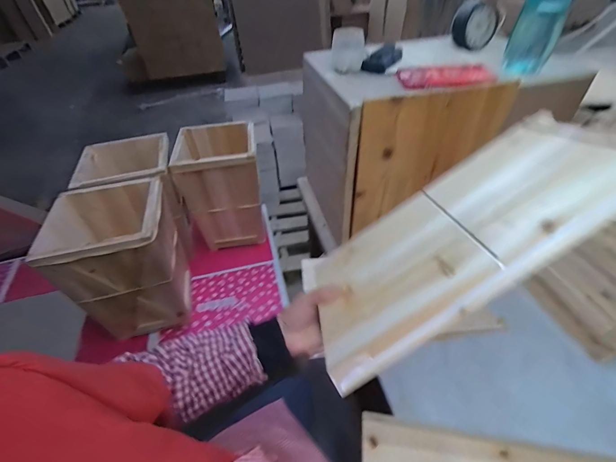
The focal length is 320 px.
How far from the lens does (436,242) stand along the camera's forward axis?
357 mm

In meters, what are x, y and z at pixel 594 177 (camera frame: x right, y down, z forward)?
(0.260, -0.049, 0.286)

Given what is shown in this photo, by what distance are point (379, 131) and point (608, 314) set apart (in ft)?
1.547

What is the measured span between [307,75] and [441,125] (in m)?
0.340

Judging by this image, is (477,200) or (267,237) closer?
(477,200)

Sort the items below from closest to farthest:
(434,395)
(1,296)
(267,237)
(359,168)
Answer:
(434,395), (359,168), (267,237), (1,296)

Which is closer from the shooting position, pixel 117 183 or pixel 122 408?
pixel 122 408

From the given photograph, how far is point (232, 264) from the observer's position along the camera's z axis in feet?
3.733

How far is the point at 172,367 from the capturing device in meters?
0.392

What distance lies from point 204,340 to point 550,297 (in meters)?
0.636

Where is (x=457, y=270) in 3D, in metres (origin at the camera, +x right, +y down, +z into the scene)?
(0.147, 0.039, 0.311)

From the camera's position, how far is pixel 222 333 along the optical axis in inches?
17.52

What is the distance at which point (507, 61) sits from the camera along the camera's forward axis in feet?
2.004

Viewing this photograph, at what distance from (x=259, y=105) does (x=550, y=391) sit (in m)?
1.761

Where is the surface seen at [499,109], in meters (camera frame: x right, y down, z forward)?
(0.349, -0.221, 0.577)

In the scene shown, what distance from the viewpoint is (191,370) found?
39.8cm

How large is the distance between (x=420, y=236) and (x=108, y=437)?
342 millimetres

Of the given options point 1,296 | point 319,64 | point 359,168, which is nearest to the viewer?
point 359,168

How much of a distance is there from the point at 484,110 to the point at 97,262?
840 millimetres

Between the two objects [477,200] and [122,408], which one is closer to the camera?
[122,408]

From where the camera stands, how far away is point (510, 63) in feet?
1.988

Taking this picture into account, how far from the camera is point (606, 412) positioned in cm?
49.7

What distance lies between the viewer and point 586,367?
548mm
